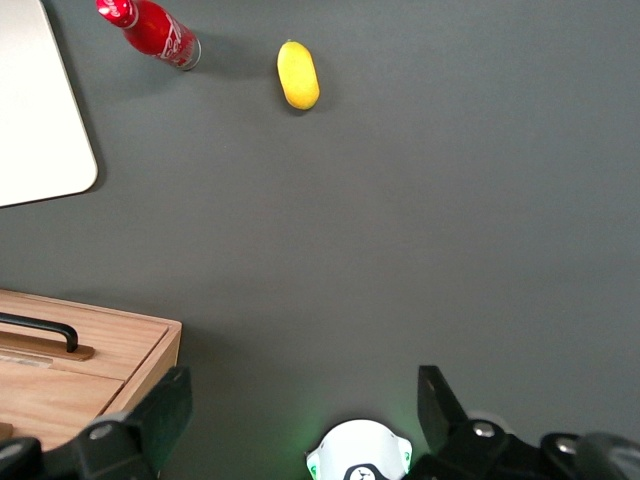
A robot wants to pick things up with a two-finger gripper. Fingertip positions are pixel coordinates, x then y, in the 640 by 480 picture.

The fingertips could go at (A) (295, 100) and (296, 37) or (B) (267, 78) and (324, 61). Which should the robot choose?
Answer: B

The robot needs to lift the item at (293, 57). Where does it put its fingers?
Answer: [[274, 84], [322, 71]]

